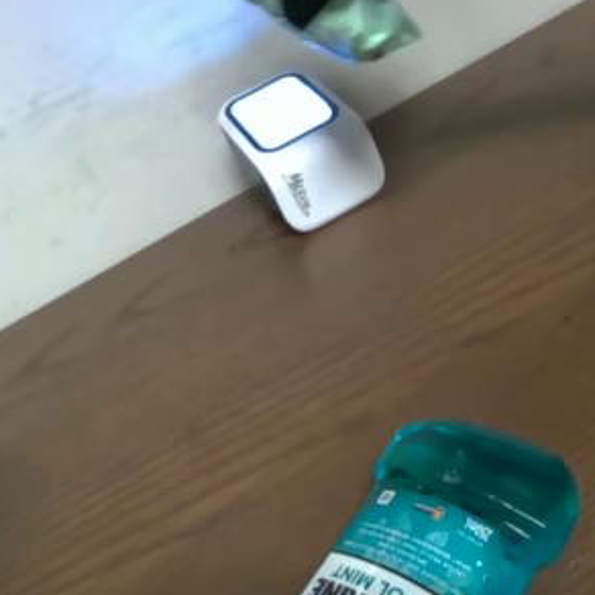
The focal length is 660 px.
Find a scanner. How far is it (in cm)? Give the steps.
Pixel: (300, 145)
Opposite edges: (260, 176), (352, 113)
Size in the image = sqrt((352 - 260)^2 + (176 - 113)^2) = 112 px
Actual size ≈ 8.6 cm
Distance = focal length * actual size / size in the image = 660 * 8.6 / 112 = 50.7 cm
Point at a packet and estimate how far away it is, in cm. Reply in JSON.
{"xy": [345, 9], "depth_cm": 35.5}
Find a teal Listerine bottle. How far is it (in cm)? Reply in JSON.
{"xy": [416, 579], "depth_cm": 21.8}
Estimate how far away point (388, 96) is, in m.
0.65
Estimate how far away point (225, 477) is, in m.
0.34
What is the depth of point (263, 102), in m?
0.53
